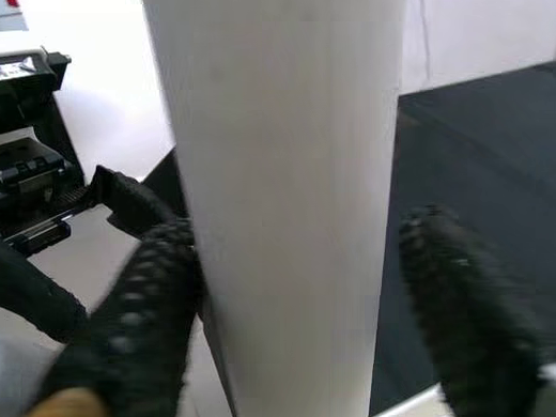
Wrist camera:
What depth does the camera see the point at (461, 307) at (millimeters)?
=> About 72 mm.
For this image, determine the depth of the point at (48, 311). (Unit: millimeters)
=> About 173 mm.
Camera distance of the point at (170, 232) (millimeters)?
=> About 86 mm.
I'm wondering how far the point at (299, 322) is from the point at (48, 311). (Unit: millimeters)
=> About 139 mm.
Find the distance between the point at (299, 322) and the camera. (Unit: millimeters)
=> About 76 mm.
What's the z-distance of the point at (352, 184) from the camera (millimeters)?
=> About 62 mm.
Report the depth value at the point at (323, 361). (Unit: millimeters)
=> About 83 mm.
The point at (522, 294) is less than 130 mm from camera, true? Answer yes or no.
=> Yes.
